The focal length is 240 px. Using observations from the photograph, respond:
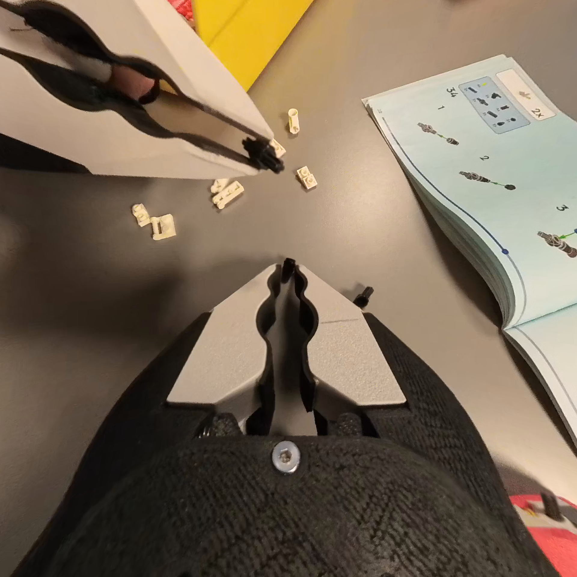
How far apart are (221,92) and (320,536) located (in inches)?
4.44

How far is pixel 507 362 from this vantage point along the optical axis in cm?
13.4

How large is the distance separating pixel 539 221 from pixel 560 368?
7.8cm

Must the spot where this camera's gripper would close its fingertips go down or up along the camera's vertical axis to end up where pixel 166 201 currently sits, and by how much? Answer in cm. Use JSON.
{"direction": "up", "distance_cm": 5.0}

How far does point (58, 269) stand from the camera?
0.542 ft

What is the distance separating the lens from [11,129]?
0.087m

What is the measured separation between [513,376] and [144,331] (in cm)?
21.4

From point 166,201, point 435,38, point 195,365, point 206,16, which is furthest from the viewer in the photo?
point 435,38

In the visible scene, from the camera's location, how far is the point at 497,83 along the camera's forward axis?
190 millimetres

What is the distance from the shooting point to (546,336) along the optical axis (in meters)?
0.131

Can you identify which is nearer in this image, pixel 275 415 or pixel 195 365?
pixel 195 365

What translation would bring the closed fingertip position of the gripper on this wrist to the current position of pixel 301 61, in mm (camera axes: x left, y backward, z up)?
(-12, -56, 183)

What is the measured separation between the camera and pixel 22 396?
0.142 metres

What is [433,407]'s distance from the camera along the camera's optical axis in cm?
6.3

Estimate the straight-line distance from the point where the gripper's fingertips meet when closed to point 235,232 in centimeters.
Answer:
4.6

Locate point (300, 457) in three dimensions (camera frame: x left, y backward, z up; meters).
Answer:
(-0.002, -0.050, -0.035)

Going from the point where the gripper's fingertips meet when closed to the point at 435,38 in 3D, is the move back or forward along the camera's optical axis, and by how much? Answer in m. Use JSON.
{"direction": "forward", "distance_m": 0.055}

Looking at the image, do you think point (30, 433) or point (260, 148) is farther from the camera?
point (30, 433)

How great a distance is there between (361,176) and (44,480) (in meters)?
0.262

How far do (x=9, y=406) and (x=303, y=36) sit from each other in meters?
0.353

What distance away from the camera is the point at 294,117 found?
0.182m

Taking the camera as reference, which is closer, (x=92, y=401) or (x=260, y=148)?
(x=260, y=148)

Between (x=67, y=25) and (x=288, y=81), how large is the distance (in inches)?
6.71

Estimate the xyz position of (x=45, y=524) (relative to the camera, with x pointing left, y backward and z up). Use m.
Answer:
(0.124, -0.123, -0.121)

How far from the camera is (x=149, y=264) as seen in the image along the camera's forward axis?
0.163 m

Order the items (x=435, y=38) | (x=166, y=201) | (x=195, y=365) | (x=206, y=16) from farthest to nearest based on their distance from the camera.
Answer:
1. (x=435, y=38)
2. (x=166, y=201)
3. (x=206, y=16)
4. (x=195, y=365)

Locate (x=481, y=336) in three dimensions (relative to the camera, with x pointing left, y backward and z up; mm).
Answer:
(-111, -139, -28)
